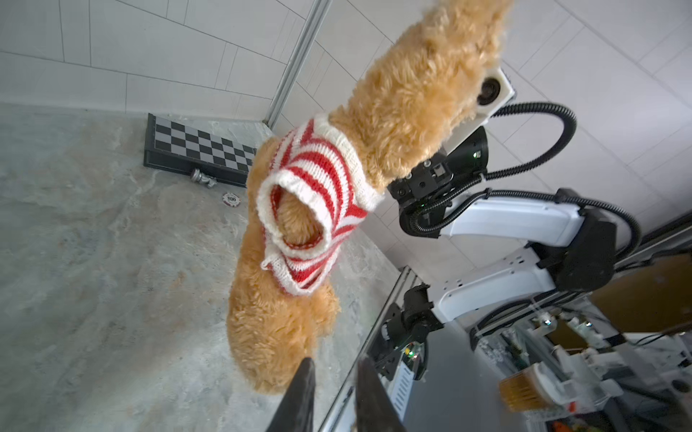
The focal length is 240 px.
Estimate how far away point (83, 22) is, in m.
0.43
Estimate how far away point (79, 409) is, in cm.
25.9
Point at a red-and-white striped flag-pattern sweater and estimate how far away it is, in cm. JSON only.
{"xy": [315, 168], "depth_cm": 13.6}
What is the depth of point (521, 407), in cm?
66.0
